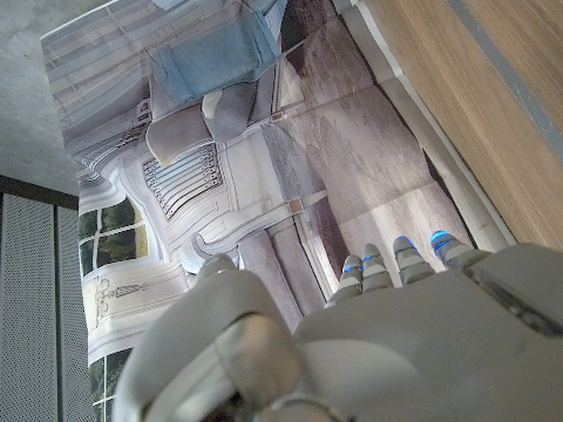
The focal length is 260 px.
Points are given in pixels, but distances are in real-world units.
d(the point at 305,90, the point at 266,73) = 150 millimeters
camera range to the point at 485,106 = 291 millimeters
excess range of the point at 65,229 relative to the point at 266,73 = 692 millimeters
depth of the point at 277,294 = 452 millimeters
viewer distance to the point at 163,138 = 643 millimeters
